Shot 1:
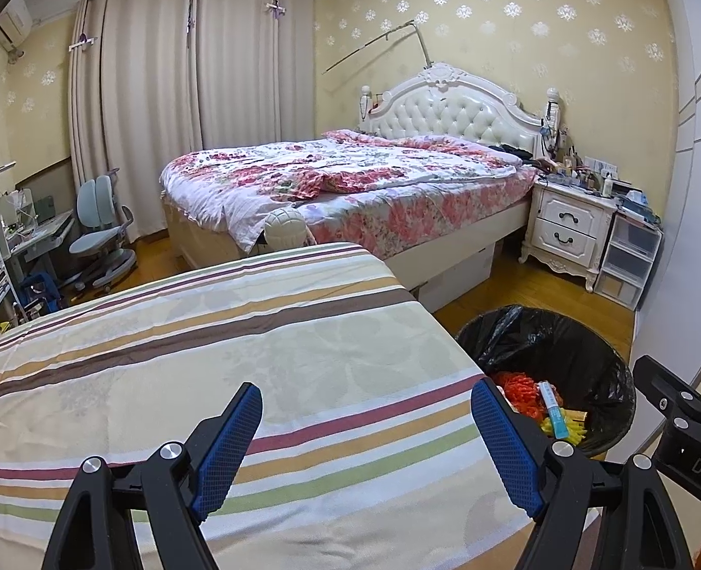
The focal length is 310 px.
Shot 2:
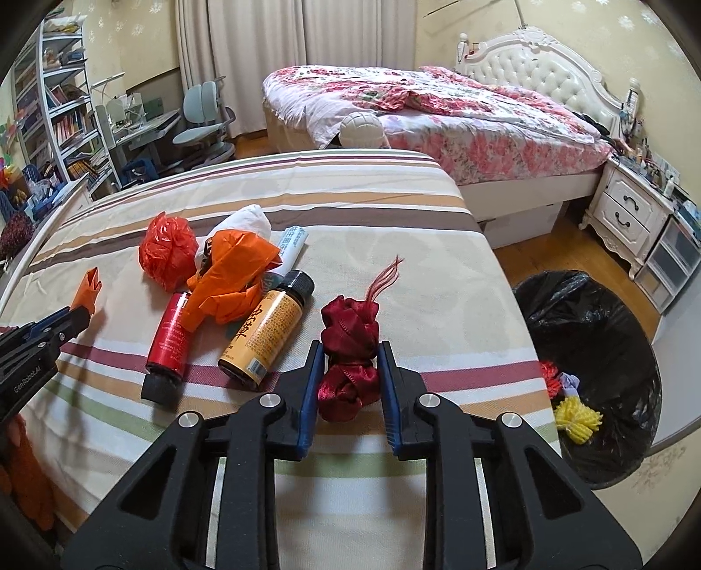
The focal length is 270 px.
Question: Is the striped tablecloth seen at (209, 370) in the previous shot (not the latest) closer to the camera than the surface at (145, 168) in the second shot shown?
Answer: yes

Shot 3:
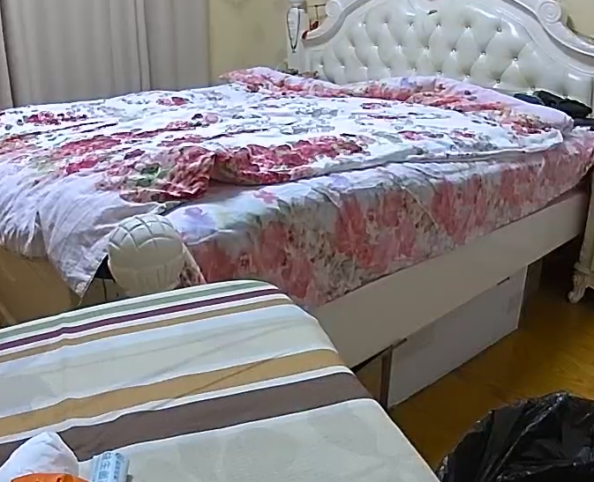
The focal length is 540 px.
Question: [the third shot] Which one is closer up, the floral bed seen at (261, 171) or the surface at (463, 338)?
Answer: the floral bed seen at (261, 171)

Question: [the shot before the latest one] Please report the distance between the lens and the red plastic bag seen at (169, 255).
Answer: 15.7 cm

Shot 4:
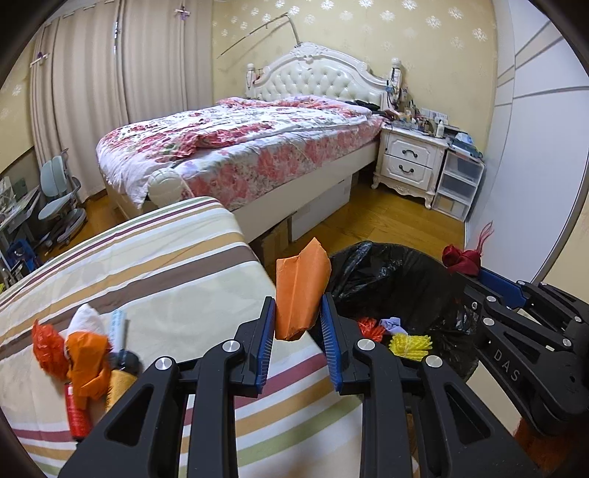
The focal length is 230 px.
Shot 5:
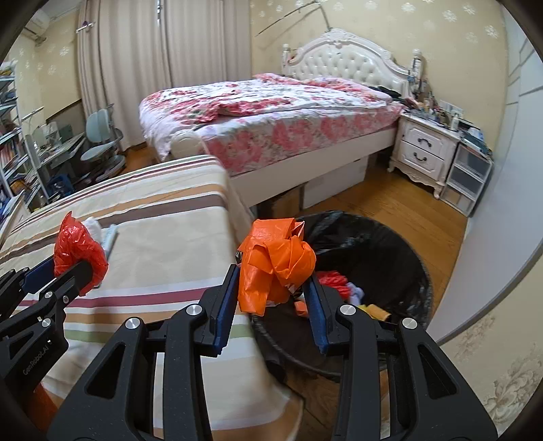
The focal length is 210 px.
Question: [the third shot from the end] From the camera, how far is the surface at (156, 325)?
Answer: 40.6 cm

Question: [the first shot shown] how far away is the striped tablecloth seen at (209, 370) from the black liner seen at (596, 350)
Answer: 51.4 cm

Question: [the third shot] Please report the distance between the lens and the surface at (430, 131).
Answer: 126.3 cm

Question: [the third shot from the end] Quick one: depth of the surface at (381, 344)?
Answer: 108.0 cm

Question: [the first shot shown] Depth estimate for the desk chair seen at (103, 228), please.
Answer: 186.6 cm

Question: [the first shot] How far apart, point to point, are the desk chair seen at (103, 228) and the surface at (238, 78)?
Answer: 180.6 cm

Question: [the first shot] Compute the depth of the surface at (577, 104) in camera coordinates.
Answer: 143.6 cm

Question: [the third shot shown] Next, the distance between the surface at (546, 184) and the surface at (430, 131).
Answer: 44.1 cm

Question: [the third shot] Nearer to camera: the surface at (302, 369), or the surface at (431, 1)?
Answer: the surface at (302, 369)

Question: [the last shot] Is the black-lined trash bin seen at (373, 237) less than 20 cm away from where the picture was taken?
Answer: no

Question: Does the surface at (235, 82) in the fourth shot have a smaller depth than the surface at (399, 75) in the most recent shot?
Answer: no

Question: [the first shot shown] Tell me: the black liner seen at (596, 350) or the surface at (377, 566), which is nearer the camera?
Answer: the surface at (377, 566)

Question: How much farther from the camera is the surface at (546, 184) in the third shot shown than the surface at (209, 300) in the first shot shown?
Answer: 108.3 cm

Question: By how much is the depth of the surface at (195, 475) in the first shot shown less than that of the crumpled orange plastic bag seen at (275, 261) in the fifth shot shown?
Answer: 3.6 cm

